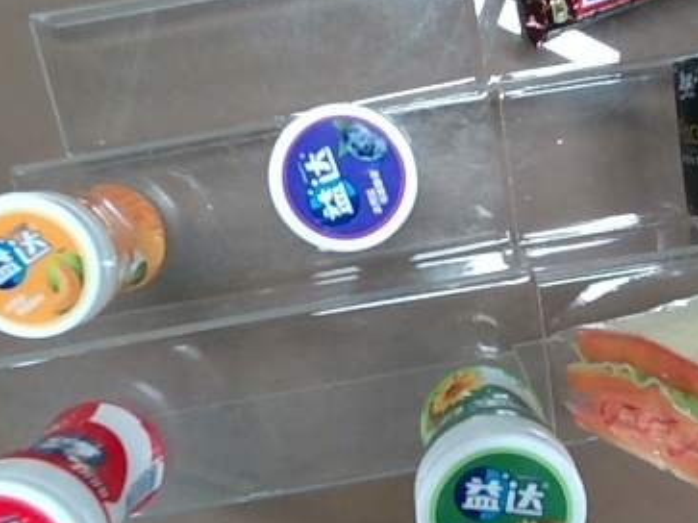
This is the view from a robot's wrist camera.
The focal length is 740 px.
- quick q: the surface at (527, 200) under 100 centimetres from the cam? (Y/N)
- Y.
- The surface at (225, 208) is less than 60 centimetres from camera, true? (Y/N)
- Y.
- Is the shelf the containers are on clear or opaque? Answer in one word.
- Clear
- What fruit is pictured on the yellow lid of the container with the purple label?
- Its lid is purple and white, not yellow; it shows blueberries.
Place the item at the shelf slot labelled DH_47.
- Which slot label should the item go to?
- DH_47
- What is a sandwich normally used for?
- It is eaten as a meal or snack.
- What is the depth value of the surface at (514, 489)? Reply in plain English.
- From the look of it, the surface at (514, 489) is 22.6 centimetres from the camera.
- From where the camera sits, does the green gum @ (498, 495) lie nearer than the surface at (237, 202)? (Y/N)
- Y.
